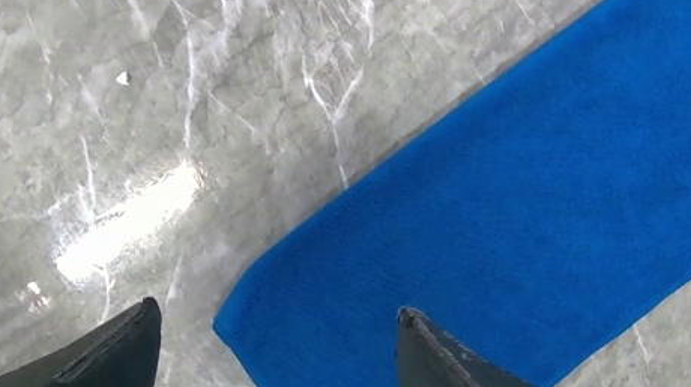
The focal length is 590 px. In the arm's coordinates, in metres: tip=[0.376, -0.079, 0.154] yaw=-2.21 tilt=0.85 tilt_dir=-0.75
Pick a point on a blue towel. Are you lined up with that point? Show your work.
Blue towel: at (618, 162)
Where the gripper would land if it went straight down: (255, 275)
Gap right in the image ≈ 0.187 m
Gap up in the image ≈ 0.058 m
Image right, in the arm's axes = (cos(yaw), sin(yaw)) = (cos(-2.21), sin(-2.21)) = (-0.597, -0.803)
Image up, in the arm's axes = (-sin(yaw), cos(yaw)) = (0.803, -0.597)
Move = gap right · image right + gap up · image up = 0.187 · (-0.597, -0.803) + 0.058 · (0.803, -0.597) = (-0.065, -0.185) m
New position = tip + move = (0.376, -0.079) + (-0.065, -0.185) = (0.311, -0.264) m
Length of the move = √((-0.065)² + (-0.185)²) = 0.196 m
Lined up (within 0.02 m)? 0.196 ≥ 0.02, so no
